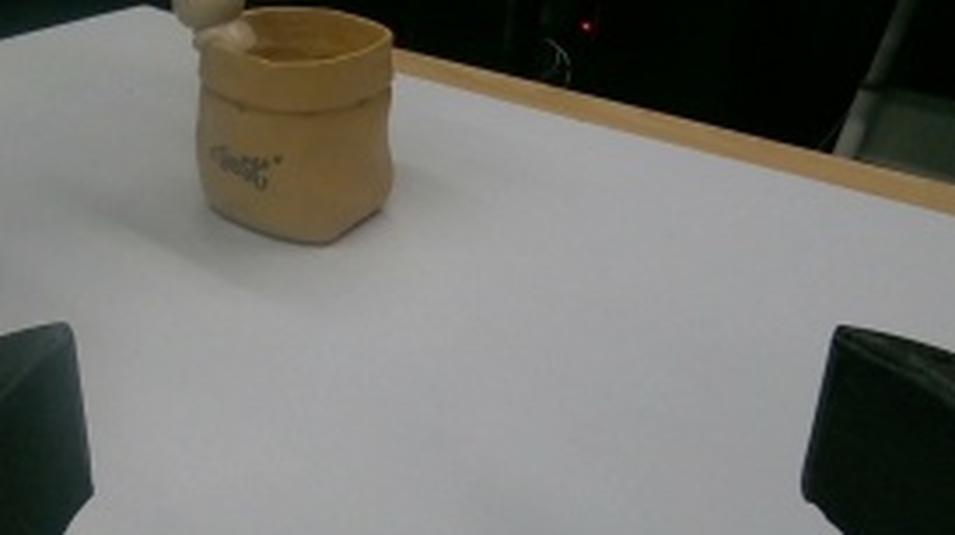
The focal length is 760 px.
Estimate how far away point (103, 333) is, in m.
0.268
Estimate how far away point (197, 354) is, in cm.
25.9
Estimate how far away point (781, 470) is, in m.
0.218
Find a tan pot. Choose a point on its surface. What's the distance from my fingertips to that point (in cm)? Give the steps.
Where the fingertips would meet: pixel (437, 365), depth ≈ 11.2 cm
Tan pot: pixel (299, 96), depth ≈ 27.8 cm
Forward = object depth - fingertip depth = 27.8 - 11.2 = 16.6 cm
Right of the fingertips ≈ -3.7 cm
Down from the fingertips ≈ -8.9 cm
Total distance = sqrt(forward^2 + right^2 + down^2) = sqrt(16.6^2 + (-3.7)^2 + (-8.9)^2) = 19.2 cm
